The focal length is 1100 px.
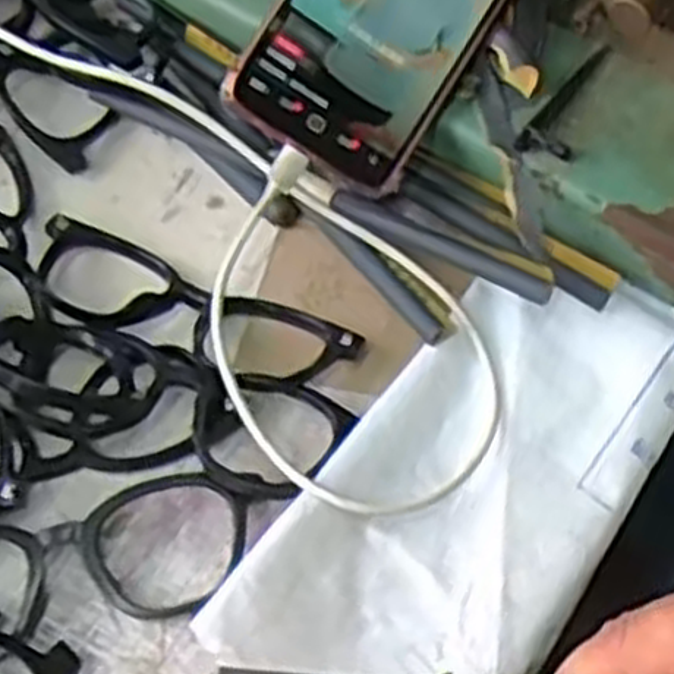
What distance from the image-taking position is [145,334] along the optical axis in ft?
1.452

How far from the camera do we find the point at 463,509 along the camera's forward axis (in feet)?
1.324

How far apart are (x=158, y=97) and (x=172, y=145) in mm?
36

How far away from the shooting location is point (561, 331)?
439mm

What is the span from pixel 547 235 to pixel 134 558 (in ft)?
0.668

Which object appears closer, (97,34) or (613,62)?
(613,62)

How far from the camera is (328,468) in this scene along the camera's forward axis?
40.2cm

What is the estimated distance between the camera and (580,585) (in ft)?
1.303

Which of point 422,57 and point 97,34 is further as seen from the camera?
point 97,34

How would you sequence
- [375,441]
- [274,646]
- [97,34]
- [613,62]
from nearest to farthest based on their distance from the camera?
[274,646]
[375,441]
[613,62]
[97,34]

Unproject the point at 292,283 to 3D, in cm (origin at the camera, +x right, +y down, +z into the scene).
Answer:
(-1.8, -2.3, 46.4)

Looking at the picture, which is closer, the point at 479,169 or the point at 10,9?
the point at 479,169

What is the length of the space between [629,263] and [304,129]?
14.2cm

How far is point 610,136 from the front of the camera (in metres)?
0.438

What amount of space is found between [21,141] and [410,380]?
0.210m

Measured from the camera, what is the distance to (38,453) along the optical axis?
0.428 meters

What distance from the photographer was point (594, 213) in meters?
0.429

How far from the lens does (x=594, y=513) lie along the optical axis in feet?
1.327

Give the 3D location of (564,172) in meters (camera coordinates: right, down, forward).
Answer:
(0.091, -0.066, 0.431)

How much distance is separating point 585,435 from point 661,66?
0.160 metres

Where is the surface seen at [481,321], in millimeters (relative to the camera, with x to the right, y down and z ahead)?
(58, -6, 436)

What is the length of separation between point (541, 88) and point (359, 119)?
3.12 inches

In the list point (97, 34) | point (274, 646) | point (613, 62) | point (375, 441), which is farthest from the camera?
point (97, 34)
